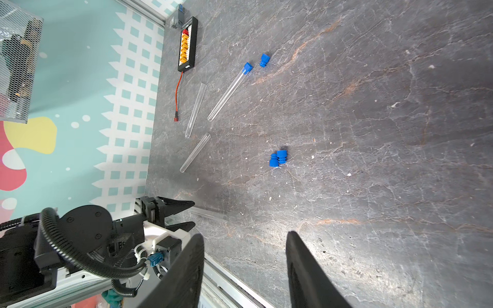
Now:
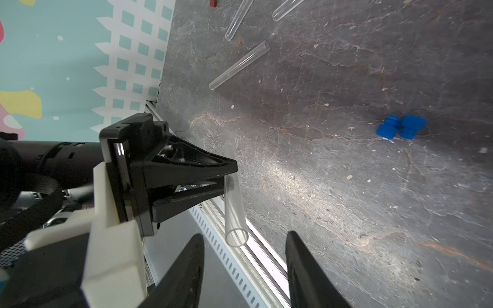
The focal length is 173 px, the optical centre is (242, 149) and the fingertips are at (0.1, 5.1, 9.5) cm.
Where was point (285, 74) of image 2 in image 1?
[222, 148]
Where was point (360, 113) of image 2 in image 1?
[262, 157]
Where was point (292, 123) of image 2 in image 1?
[233, 176]
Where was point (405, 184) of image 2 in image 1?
[294, 189]
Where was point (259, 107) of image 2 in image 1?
[213, 173]
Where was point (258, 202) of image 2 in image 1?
[227, 247]
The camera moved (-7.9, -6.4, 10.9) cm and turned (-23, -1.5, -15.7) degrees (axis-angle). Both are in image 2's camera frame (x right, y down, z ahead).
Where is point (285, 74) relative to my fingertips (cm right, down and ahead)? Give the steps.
In image 1: (222, 148)
Lens distortion: small
Without the rotation = (222, 148) rotated by (23, 1.5, 15.7) degrees = (236, 70)
Disparity in x = 236 - 285 = -49 px
Pixels from centre = 236 - 242 = -6 px
Depth = (focal length * move right - pixels from centre * move ahead) / disparity = (173 * (-7.9) - (-6) * 10.9) / (-49) = (-1366.7 - (-65.4)) / (-49) = -1301.3 / (-49) = 26.6 cm
Right of the camera: about 6.5 cm
Down from the camera: about -10.8 cm
Offset = (right, down, depth) - fingertips = (6.5, -10.8, 26.6) - (0.1, 5.1, 9.5) = (6.4, -15.9, 17.1) cm
Between the fingers? no
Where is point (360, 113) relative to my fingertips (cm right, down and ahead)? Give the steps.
In image 1: (262, 157)
Lens distortion: small
Without the rotation = (262, 157) rotated by (23, 1.5, 15.7) degrees = (275, 92)
Disparity in x = 275 - 360 = -85 px
Pixels from centre = 275 - 242 = 33 px
Depth = (focal length * move right - pixels from centre * move ahead) / disparity = (173 * (-7.9) - 33 * 10.9) / (-85) = (-1366.7 - 359.7) / (-85) = -1726.4 / (-85) = 20.3 cm
Right of the camera: about 13.9 cm
Down from the camera: about -4.0 cm
Offset = (right, down, depth) - fingertips = (13.9, -4.0, 20.3) - (0.1, 5.1, 9.5) = (13.8, -9.1, 10.8) cm
Between the fingers? no
